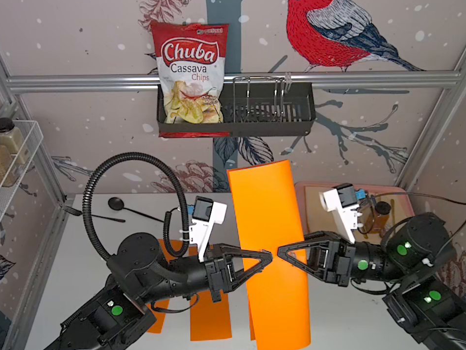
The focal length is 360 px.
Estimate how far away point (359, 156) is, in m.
1.197
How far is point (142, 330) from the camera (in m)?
0.510
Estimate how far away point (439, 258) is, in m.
0.456
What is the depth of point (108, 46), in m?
0.911
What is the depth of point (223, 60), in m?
0.861
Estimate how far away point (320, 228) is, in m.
1.119
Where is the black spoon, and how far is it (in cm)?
(115, 203), 118.9 cm
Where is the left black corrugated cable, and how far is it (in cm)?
(86, 188), 42.0 cm
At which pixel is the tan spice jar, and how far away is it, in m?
(9, 135), 0.815 m
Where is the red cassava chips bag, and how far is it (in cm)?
(191, 58), 83.0 cm
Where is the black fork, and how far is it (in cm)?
(73, 211), 120.0 cm
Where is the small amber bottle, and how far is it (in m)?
(382, 208), 1.077 m
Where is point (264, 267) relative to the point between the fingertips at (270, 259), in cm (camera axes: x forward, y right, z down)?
0.3, -0.9, 1.3
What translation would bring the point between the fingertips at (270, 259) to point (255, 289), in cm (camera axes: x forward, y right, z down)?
1.1, -2.2, 4.8
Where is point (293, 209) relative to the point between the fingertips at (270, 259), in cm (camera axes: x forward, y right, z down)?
-1.8, 3.2, -7.6
